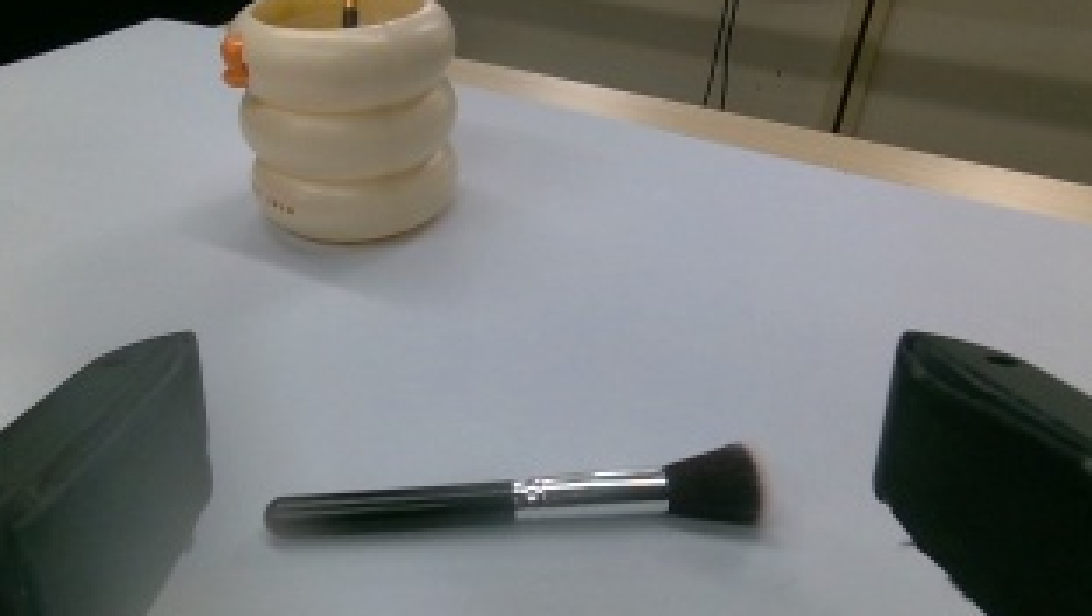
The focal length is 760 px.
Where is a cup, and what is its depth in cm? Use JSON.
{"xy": [348, 96], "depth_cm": 31.2}
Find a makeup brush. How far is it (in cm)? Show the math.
Location: (701, 488)
Endpoints: (305, 495), (757, 484)
Size in pixels = √((757 - 305)² + (495 - 484)²) = 452 px
Physical size ≈ 13.4 cm
Depth = focal length · physical size / size in pixels = 760 · 13.4 / 452 = 22.5 cm
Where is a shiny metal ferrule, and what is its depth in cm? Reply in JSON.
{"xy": [628, 488], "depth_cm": 22.7}
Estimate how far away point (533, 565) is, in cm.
21.8
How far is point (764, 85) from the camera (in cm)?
149.4
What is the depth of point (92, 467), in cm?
6.8
